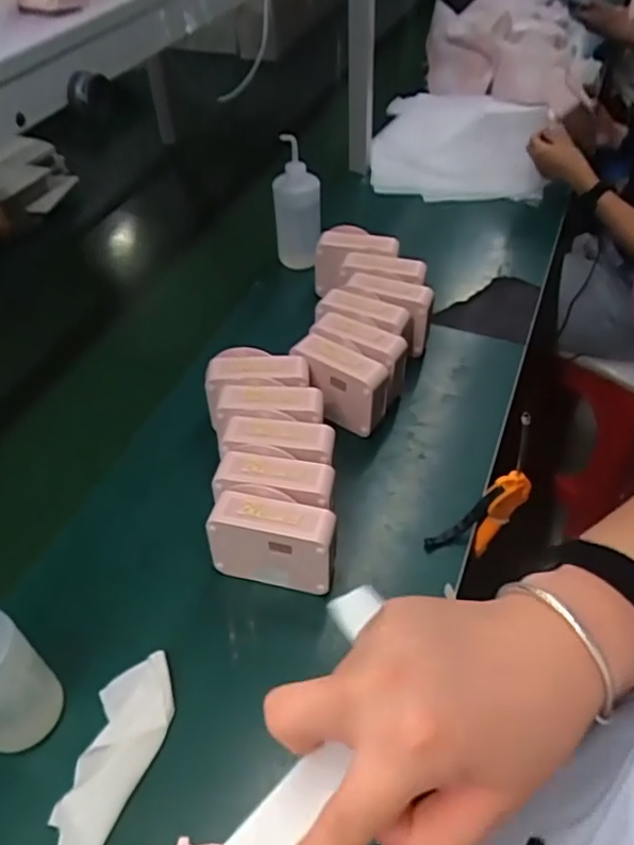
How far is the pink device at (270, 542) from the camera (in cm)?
68.2
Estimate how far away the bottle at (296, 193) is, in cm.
105.6
